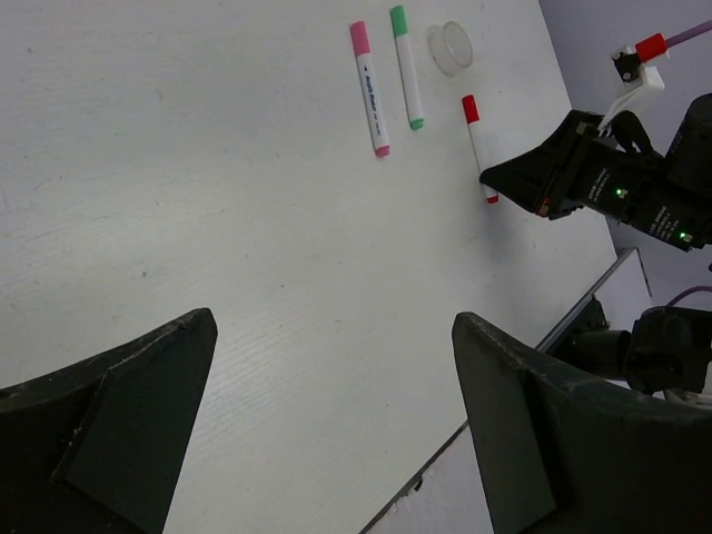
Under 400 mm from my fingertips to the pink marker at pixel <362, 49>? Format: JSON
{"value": true}

